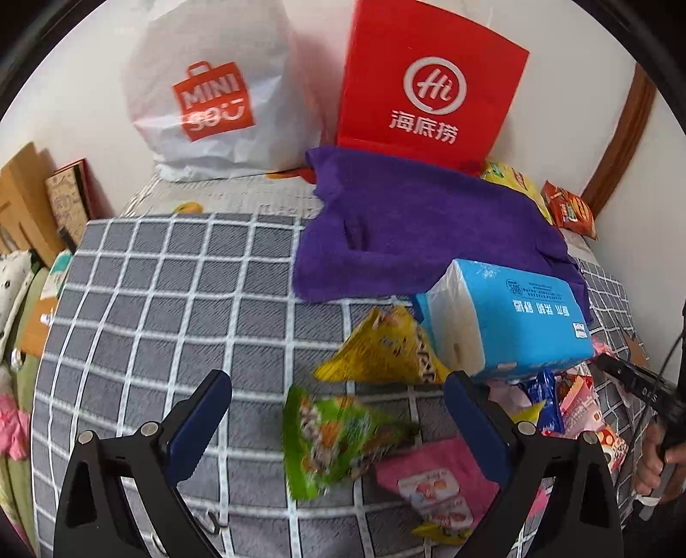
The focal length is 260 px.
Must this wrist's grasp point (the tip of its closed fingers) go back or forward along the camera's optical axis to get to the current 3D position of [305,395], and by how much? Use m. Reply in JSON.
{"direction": "forward", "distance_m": 0.023}

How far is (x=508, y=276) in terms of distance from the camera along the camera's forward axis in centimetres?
17.6

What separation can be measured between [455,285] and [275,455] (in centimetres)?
16.8

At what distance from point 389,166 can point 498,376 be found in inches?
11.37

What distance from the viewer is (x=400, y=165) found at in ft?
1.056

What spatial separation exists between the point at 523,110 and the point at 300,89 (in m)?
0.437

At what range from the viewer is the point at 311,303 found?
0.675ft

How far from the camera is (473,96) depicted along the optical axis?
0.239m

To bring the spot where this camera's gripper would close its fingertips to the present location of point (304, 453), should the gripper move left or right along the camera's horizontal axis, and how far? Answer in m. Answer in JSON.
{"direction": "left", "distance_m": 0.020}

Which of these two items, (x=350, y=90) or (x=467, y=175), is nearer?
(x=350, y=90)

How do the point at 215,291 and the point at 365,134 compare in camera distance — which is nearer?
the point at 215,291

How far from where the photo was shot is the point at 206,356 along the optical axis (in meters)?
0.168

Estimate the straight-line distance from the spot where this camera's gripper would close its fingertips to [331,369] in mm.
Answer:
36

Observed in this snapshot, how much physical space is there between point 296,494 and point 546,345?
196 mm

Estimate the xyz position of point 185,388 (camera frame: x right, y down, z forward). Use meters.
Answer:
(-0.105, 0.062, 0.152)

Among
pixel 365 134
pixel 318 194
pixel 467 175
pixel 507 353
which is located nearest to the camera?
pixel 507 353

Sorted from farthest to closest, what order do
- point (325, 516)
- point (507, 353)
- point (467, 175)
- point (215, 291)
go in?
1. point (467, 175)
2. point (215, 291)
3. point (507, 353)
4. point (325, 516)

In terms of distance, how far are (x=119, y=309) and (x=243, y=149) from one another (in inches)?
9.01

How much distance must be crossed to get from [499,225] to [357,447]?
0.354 meters

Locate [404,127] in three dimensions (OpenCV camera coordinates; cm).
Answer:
(8.8, -23.0, 29.2)

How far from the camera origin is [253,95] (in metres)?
0.213

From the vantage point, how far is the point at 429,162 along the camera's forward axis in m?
0.329

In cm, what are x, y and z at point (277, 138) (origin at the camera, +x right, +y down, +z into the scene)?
(-7.4, -19.3, 27.1)

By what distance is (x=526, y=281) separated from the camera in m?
0.177

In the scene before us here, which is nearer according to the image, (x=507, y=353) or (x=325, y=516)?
(x=325, y=516)

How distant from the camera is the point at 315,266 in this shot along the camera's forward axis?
19.5 centimetres

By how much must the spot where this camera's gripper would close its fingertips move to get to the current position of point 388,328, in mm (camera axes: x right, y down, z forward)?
(27, -19, 8)
